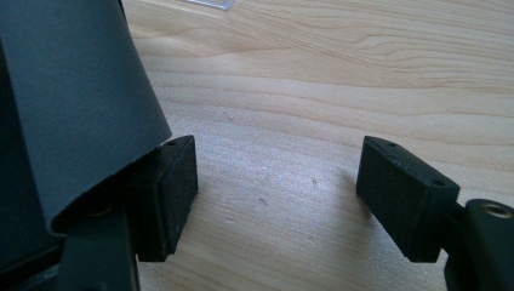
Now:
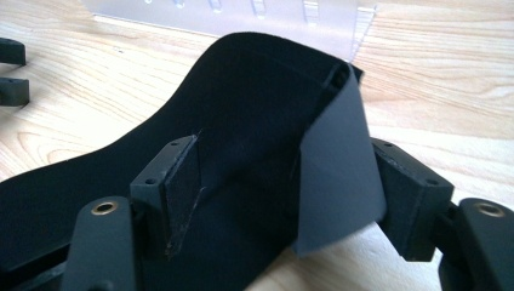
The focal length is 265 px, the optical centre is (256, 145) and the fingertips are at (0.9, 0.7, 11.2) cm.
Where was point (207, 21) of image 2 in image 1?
out of view
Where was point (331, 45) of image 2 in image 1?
out of view
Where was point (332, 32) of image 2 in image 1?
out of view
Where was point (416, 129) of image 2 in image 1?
[291, 79]
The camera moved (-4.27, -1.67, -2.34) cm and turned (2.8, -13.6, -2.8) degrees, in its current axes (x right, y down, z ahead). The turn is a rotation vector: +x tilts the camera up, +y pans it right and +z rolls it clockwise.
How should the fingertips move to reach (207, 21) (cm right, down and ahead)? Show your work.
Match in image 1: out of view, so can't triangulate
Depth ~ 22.8 cm
Right of the camera = (x - centre x) * depth / focal length = (207 - 256) * 22.8 / 265 = -4.2 cm
Down from the camera = (y - centre y) * depth / focal length = (21 - 145) * 22.8 / 265 = -10.7 cm
Offset = (right, down, depth) - fingertips = (-4.2, -10.7, 22.8) - (0.9, 0.7, 11.2) = (-5.1, -11.4, 11.6) cm
Between the fingers? no
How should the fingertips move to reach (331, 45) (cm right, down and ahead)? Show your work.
Match in image 1: out of view, so can't triangulate
Depth ~ 18.7 cm
Right of the camera = (x - centre x) * depth / focal length = (331 - 256) * 18.7 / 265 = 5.3 cm
Down from the camera = (y - centre y) * depth / focal length = (45 - 145) * 18.7 / 265 = -7.1 cm
Offset = (right, down, depth) - fingertips = (5.3, -7.1, 18.7) - (0.9, 0.7, 11.2) = (4.4, -7.8, 7.5) cm
Between the fingers? no
